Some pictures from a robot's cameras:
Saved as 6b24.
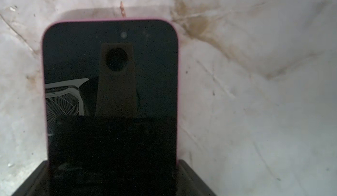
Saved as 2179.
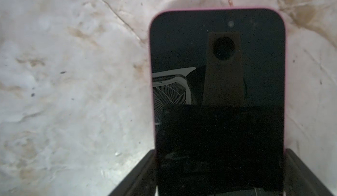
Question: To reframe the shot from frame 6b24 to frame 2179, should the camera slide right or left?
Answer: Left

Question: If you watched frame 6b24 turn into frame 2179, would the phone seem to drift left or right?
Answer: Right

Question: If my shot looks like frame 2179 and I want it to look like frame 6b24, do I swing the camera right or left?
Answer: Right

